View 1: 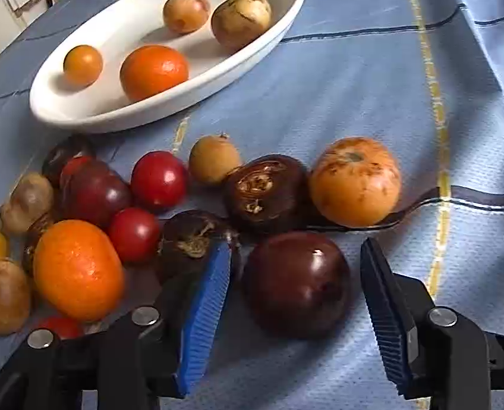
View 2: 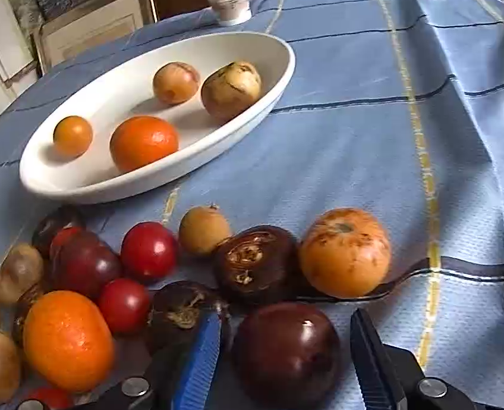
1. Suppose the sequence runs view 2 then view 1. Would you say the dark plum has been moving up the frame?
Yes
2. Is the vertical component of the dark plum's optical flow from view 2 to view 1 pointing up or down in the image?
Up
